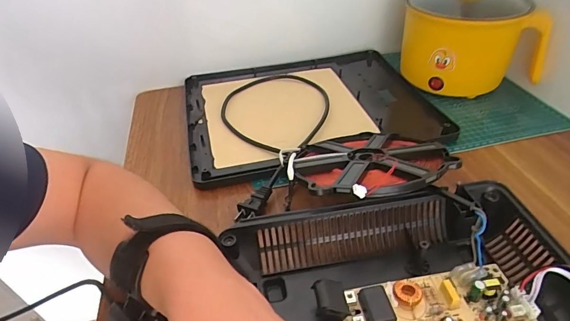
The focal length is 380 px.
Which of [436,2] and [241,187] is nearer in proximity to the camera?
[241,187]

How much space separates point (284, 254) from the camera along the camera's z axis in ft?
1.114

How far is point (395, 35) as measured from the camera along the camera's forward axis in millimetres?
835

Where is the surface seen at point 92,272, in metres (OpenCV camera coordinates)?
(-0.530, 0.308, 1.038)

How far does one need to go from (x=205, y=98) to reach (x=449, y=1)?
39.6 centimetres

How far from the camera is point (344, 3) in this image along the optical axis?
61.7 centimetres

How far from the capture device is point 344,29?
2.399ft

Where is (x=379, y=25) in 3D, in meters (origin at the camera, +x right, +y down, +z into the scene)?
(0.190, -0.272, 0.761)

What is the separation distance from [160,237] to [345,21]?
0.574 metres

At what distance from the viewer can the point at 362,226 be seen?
0.345m

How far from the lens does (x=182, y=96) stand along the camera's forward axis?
2.018 ft

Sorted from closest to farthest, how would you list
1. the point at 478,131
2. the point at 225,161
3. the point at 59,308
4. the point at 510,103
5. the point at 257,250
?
the point at 257,250 < the point at 225,161 < the point at 478,131 < the point at 510,103 < the point at 59,308

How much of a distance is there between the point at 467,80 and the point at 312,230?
36.7 centimetres

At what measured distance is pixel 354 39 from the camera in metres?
0.774

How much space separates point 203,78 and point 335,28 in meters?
0.272

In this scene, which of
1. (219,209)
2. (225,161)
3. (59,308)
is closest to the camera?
(219,209)

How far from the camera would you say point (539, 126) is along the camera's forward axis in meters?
0.515

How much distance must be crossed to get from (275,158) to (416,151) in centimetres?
16.3

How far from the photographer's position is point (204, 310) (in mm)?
191

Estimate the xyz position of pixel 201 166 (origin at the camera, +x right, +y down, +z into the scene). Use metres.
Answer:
(-0.103, 0.008, 0.464)

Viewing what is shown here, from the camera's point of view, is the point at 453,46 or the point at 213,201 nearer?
the point at 213,201

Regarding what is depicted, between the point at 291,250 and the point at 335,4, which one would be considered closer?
the point at 291,250

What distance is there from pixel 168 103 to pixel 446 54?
0.428 meters
